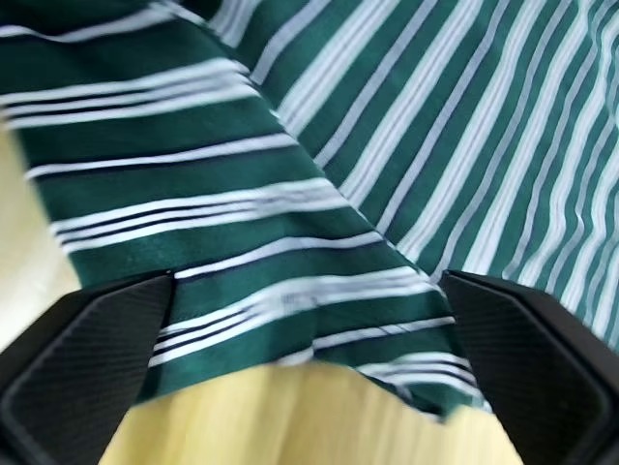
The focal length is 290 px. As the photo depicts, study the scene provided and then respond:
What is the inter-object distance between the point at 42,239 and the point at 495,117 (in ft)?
0.677

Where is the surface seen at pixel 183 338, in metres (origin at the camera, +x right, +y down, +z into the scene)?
(-0.043, 0.030, 0.099)

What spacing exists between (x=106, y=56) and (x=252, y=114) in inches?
1.89

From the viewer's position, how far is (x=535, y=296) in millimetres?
65

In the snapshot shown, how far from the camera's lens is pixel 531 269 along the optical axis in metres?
0.161

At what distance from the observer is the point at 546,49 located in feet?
0.594

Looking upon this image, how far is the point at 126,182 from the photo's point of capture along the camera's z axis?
0.311 feet

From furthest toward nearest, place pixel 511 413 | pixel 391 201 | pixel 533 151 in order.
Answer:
pixel 533 151 > pixel 391 201 > pixel 511 413

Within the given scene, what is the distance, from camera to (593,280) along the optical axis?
0.180 m

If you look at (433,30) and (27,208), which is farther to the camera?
(433,30)

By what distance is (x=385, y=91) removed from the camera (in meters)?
0.133

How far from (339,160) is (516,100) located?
123mm

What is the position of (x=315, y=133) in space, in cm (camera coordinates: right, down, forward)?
(0.2, -4.8, 12.0)

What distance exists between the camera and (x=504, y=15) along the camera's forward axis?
16.7 centimetres

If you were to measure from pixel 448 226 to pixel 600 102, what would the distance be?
16.9 centimetres

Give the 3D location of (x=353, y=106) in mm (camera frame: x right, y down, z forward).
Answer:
(18, -62, 127)

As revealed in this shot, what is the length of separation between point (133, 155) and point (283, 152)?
50 millimetres

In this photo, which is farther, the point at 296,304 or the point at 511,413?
the point at 296,304

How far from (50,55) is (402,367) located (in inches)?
6.50

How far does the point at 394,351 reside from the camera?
0.122 metres

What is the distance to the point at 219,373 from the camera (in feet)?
0.335

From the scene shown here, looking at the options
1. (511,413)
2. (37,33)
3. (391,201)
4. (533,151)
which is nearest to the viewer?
(511,413)
